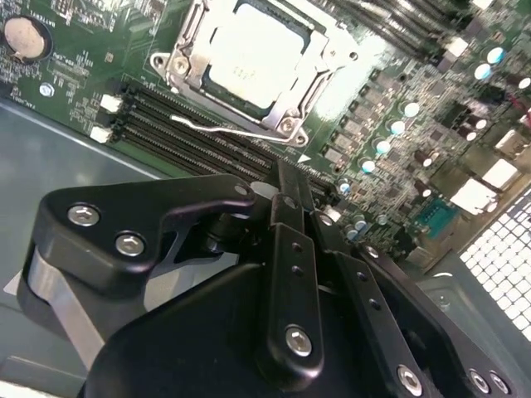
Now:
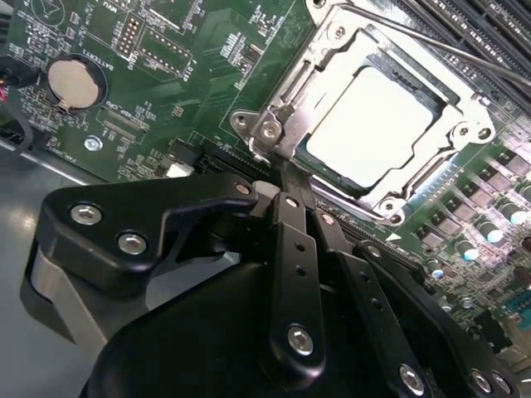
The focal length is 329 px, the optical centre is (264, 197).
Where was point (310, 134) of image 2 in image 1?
[210, 65]
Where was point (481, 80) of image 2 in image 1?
[340, 11]
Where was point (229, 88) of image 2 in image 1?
[145, 34]
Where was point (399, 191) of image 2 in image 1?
[294, 112]
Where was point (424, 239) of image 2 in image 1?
[325, 155]
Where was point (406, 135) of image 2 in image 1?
[286, 60]
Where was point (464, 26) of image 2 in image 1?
out of view
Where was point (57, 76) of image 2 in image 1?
[11, 32]
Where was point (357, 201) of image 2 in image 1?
[261, 123]
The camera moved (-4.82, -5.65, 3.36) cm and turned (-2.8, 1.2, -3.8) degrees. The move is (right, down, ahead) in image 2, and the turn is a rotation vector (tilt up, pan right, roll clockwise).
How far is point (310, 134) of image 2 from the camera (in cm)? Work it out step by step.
In image 1: (210, 65)
Lens distortion: small
Without the rotation = (210, 65) rotated by (2.8, -1.2, 3.8) degrees = (211, 42)
Parallax in x = 211 − 310 = -99 px
Pixels from centre = 211 − 264 = -53 px
Depth = (focal length × move right − pixels from centre × move ahead) ÷ parallax = (329 × (-4.82) − (-53) × 3.36) ÷ (-99) = (-1585.78 − (-178.08)) ÷ (-99) = -1407.7 ÷ (-99) = 14.2 cm
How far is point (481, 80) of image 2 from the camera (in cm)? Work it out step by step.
In image 1: (340, 11)
Lens distortion: small
Without the rotation = (340, 11) rotated by (2.8, -1.2, 3.8) degrees = (348, -4)
Parallax in x = 348 − 481 = -133 px
Pixels from centre = 348 − 264 = 84 px
Depth = (focal length × move right − pixels from centre × move ahead) ÷ parallax = (329 × (-4.82) − 84 × 3.36) ÷ (-133) = (-1585.78 − 282.24) ÷ (-133) = -1868.02 ÷ (-133) = 14.0 cm
